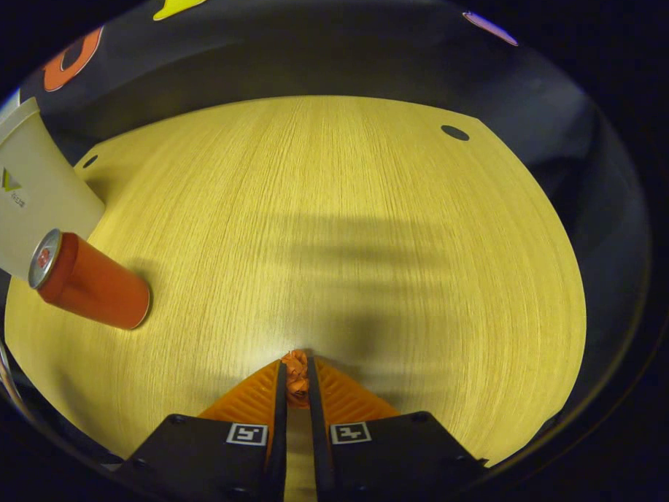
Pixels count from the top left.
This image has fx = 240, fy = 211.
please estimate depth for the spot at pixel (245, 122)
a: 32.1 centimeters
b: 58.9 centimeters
a
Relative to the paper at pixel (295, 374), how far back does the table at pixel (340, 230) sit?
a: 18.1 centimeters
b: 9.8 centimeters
b
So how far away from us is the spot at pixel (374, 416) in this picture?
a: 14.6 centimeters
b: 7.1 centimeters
b
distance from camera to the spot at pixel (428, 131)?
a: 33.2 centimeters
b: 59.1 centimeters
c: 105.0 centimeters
a
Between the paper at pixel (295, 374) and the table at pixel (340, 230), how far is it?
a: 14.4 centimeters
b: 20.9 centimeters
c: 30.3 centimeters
a
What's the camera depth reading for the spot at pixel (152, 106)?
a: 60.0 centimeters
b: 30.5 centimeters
b
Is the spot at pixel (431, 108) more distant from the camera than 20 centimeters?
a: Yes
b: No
a
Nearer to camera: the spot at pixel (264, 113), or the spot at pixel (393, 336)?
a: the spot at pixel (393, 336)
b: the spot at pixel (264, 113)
a
